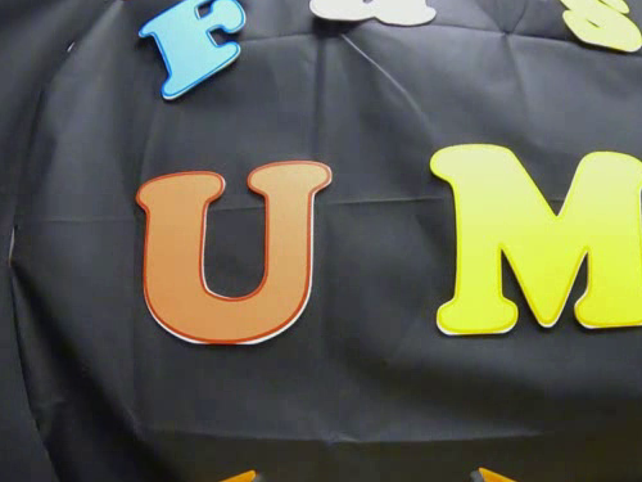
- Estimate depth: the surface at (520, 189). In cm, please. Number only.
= 51.5
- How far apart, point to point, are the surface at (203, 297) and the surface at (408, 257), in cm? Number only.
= 29.3
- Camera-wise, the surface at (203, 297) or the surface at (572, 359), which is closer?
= surface at (572, 359)
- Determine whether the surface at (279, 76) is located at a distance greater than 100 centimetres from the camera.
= nope
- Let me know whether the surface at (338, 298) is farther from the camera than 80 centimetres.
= nope
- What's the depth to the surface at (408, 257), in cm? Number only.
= 52.9
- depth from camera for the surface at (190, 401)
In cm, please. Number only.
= 53.2
